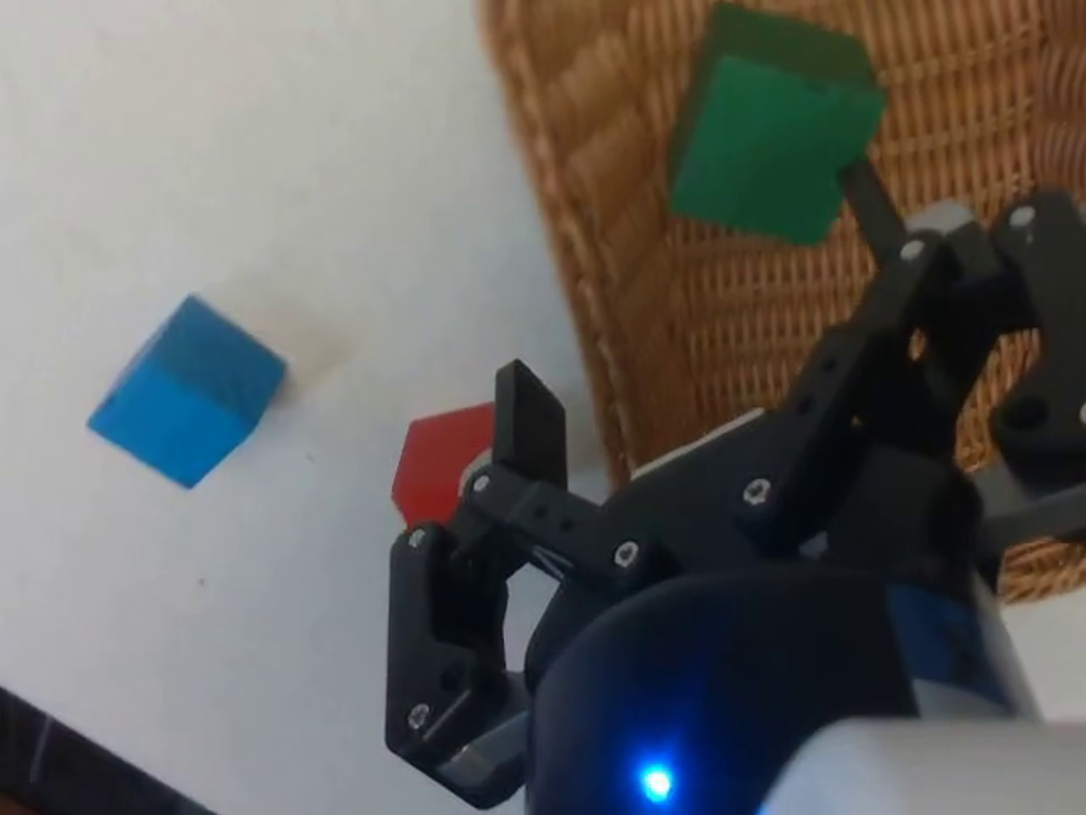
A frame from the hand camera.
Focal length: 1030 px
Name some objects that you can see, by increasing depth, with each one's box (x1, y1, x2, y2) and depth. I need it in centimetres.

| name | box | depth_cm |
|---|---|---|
| brown wicker basket | [482, 0, 1086, 601] | 40.5 |
| blue cube | [88, 297, 285, 487] | 40.5 |
| red cube | [392, 402, 494, 526] | 43.8 |

